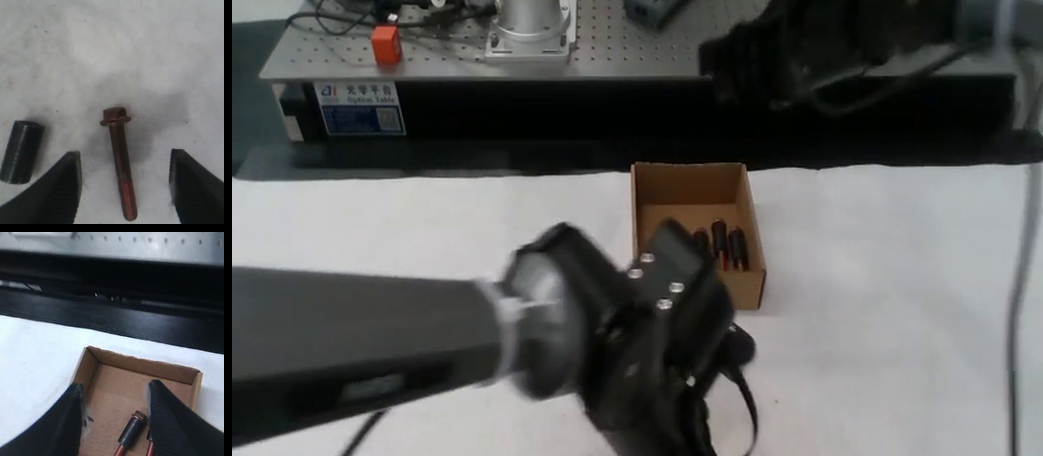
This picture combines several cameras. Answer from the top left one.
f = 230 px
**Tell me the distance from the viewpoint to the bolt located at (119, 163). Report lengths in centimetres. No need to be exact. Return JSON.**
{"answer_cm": 15}

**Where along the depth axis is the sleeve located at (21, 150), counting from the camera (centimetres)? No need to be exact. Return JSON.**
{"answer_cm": 13}

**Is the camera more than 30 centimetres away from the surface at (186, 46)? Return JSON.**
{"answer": false}

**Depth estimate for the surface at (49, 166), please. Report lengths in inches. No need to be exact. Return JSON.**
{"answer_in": 6}

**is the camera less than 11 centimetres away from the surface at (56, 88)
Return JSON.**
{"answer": false}

